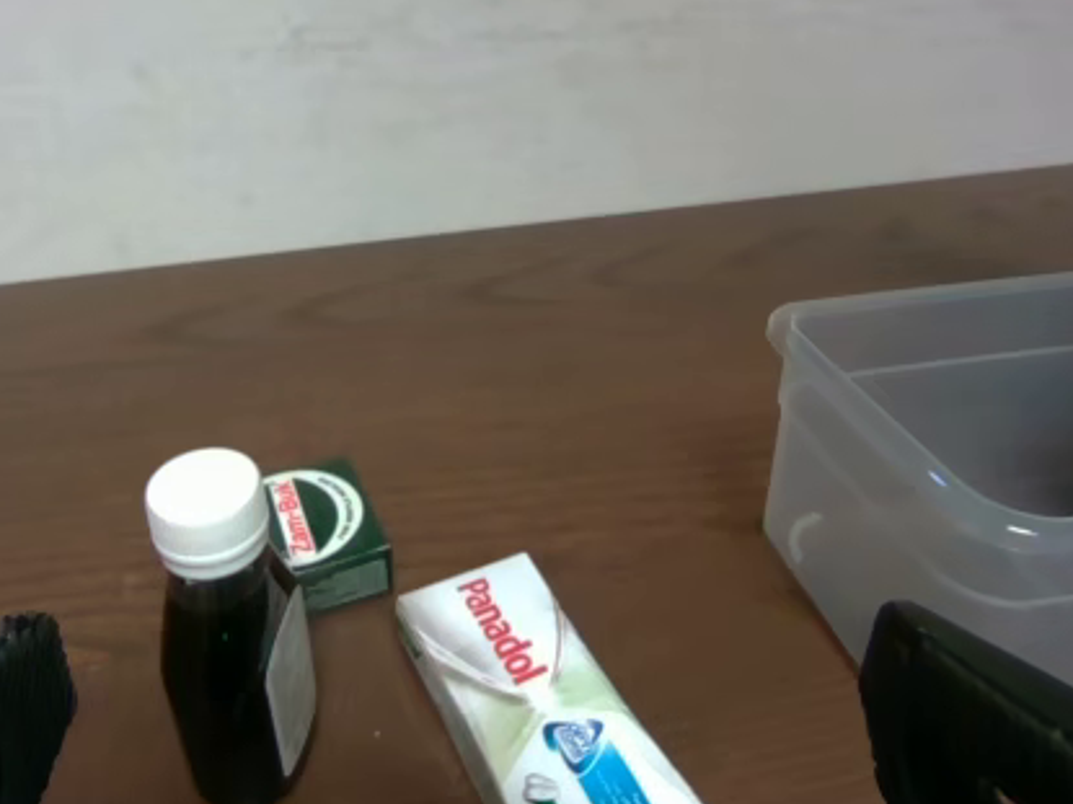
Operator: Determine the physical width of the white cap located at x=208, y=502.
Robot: 1.1 inches
